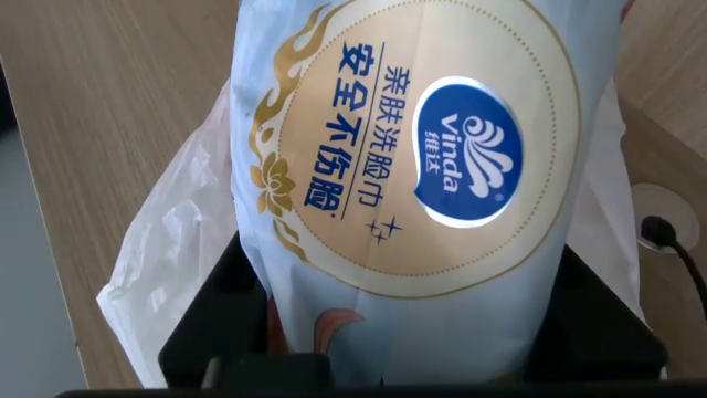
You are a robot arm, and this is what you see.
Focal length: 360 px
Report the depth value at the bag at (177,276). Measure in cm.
~17 centimetres
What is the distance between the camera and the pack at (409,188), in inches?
~3 inches
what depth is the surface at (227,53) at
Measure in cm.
~39 centimetres
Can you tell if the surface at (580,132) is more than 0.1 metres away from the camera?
no
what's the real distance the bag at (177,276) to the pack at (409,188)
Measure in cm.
~15 centimetres
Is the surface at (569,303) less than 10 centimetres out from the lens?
yes
